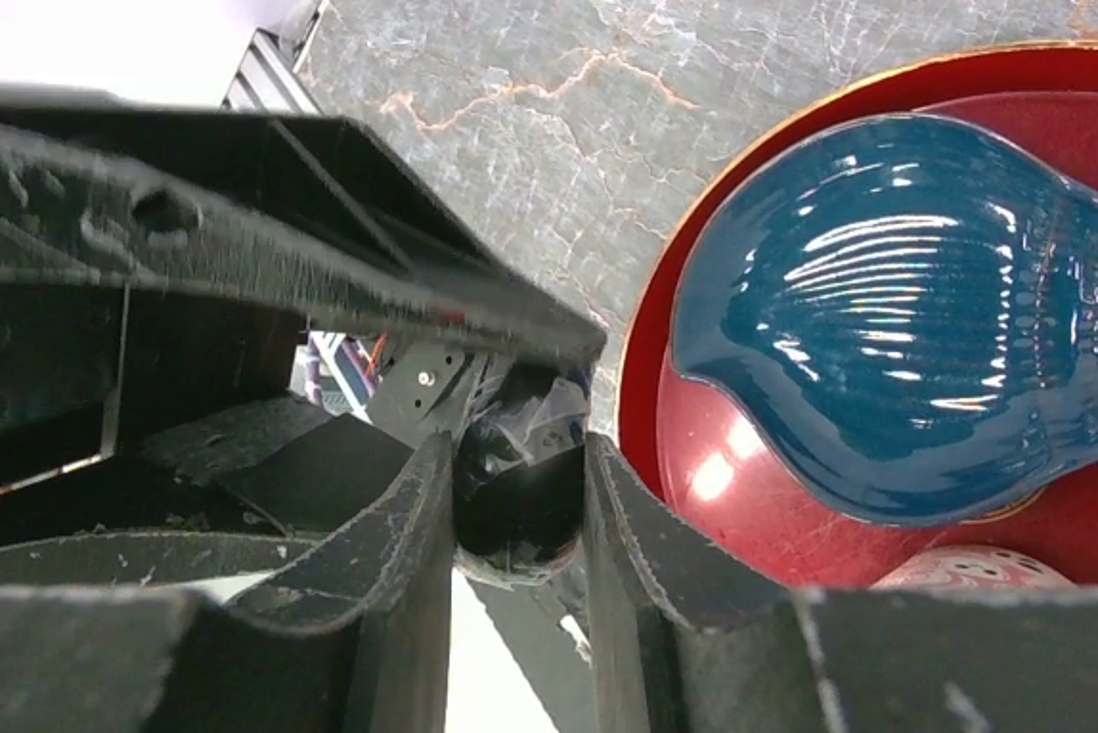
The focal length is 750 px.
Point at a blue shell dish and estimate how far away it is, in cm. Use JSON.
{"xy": [907, 297], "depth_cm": 29.5}
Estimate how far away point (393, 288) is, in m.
0.130
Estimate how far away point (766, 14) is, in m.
0.368
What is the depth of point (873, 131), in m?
0.295
